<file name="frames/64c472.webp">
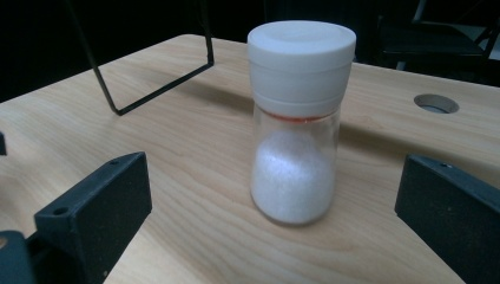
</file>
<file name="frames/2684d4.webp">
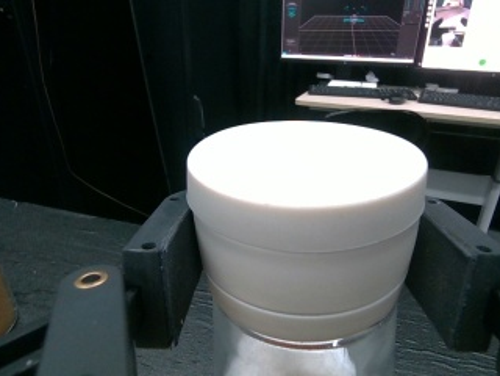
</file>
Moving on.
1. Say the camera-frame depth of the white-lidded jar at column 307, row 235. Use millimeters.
about 64mm
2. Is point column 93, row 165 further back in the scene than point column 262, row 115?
no
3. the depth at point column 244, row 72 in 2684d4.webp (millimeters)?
about 2124mm
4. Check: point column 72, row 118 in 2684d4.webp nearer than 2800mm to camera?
yes
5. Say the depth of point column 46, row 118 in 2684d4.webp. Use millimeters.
about 1361mm
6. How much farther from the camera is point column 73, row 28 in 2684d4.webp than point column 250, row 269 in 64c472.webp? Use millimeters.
1009mm
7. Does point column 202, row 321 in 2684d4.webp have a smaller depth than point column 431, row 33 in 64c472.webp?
yes
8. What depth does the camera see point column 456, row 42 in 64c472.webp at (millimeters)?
about 1110mm
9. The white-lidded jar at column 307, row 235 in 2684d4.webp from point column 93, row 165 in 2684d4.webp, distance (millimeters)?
about 1515mm
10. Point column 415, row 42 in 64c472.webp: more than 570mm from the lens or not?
yes
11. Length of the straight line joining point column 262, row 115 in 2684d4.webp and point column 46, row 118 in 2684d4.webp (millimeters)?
about 1233mm
